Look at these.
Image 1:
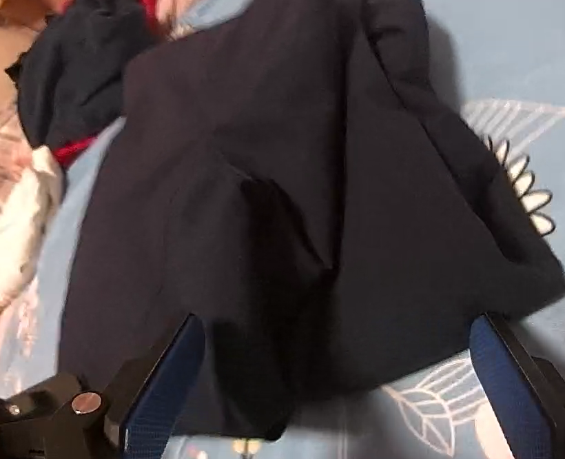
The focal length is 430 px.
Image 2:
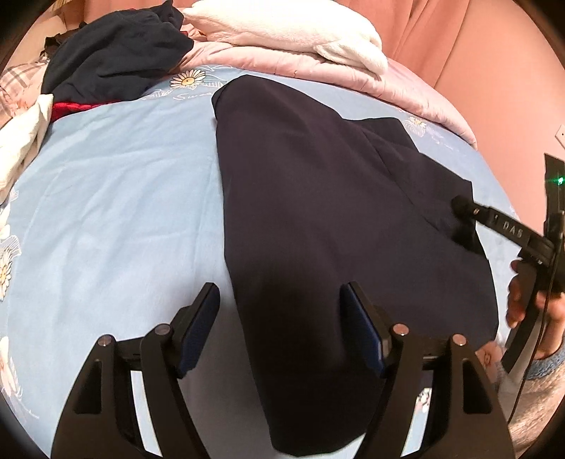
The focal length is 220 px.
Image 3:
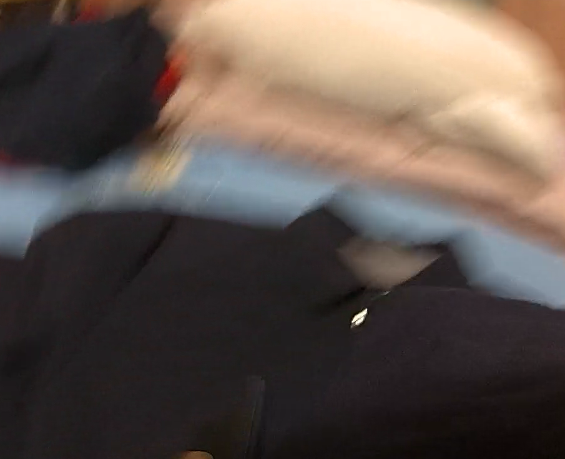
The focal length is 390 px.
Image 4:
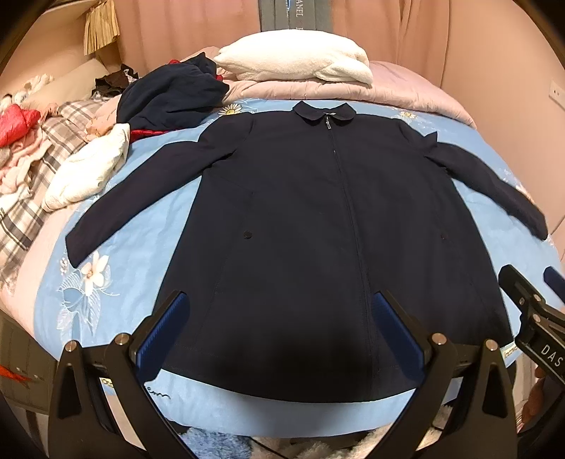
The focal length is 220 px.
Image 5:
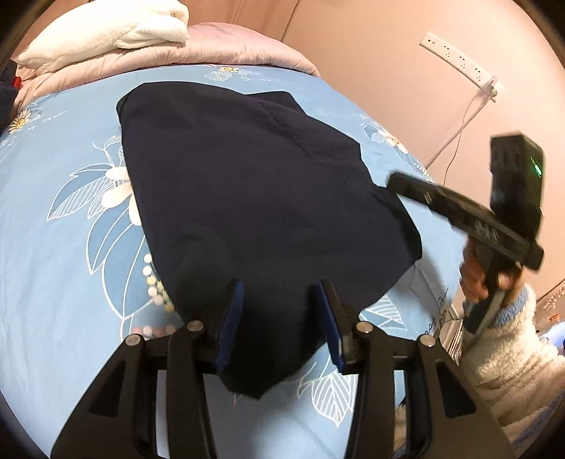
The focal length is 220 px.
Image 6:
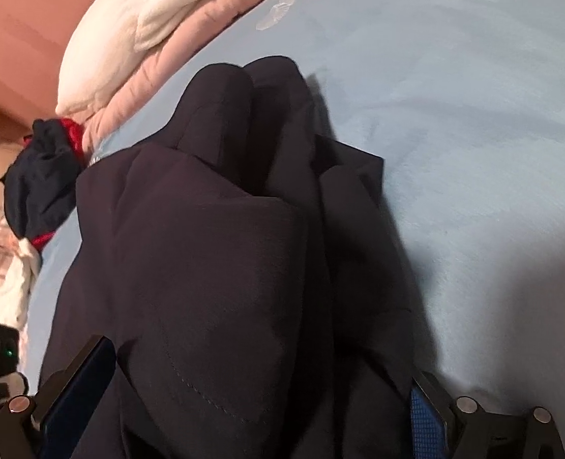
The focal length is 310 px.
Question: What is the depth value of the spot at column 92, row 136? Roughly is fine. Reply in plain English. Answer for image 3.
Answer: I'd say 34 cm.

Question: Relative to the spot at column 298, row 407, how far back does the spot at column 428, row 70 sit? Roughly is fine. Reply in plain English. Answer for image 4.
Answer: by 72 cm

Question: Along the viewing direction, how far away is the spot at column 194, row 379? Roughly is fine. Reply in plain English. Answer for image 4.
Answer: Looks like 18 cm.

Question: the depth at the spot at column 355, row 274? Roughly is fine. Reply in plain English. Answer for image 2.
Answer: 12 cm, roughly.

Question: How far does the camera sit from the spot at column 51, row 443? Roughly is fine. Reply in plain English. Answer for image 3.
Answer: About 17 cm.

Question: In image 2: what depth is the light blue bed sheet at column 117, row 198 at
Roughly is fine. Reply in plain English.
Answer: The light blue bed sheet at column 117, row 198 sits about 17 cm away.

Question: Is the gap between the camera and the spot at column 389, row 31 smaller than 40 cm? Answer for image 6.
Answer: yep

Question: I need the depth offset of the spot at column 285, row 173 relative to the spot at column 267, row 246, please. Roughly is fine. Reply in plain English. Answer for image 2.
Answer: The spot at column 285, row 173 is 2 cm farther back.

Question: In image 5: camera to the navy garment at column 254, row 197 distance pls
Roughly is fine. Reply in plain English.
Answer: Approximately 17 cm.

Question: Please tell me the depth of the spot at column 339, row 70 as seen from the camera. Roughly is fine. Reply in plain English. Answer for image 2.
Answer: About 42 cm.

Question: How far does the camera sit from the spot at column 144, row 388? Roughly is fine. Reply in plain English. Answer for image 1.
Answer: It's 8 cm away.

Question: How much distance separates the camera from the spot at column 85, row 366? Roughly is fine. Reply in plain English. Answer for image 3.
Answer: 22 cm.

